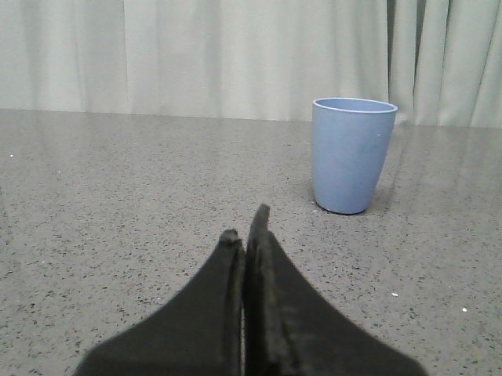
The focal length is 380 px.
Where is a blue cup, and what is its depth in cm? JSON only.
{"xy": [351, 154], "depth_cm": 35.4}
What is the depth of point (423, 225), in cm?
37.1
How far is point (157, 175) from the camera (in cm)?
46.8
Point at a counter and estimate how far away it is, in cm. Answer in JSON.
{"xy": [118, 219], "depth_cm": 35.4}
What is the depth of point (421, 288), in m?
0.277
